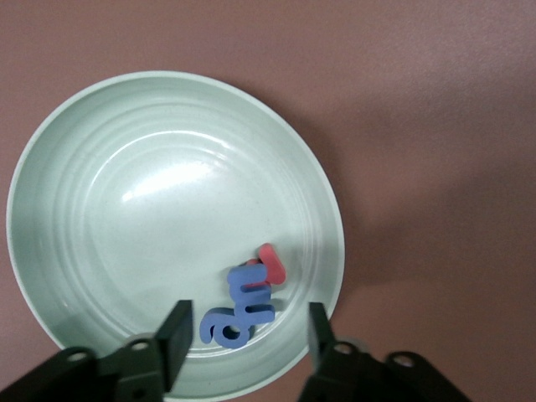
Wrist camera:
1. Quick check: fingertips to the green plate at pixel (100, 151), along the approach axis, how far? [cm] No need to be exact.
Approx. 4 centimeters
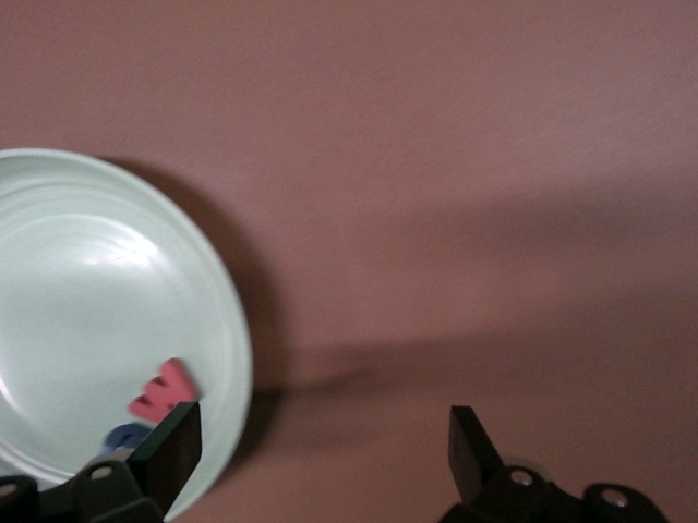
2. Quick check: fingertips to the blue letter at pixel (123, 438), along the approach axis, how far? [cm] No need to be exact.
Approx. 6 centimeters
